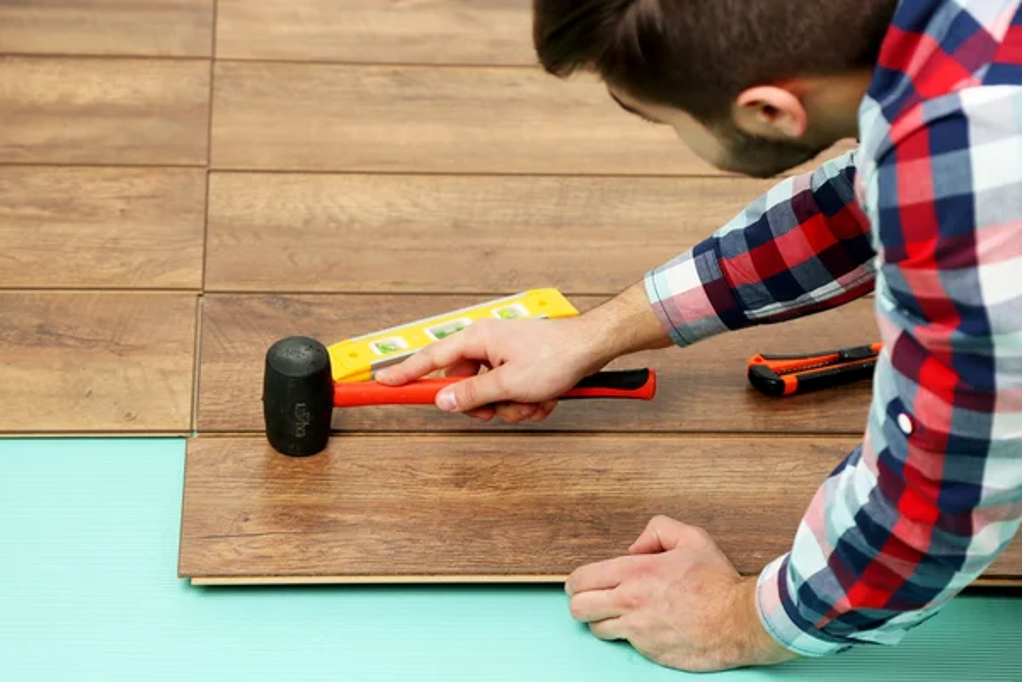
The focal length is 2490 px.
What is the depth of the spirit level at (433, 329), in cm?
200.1
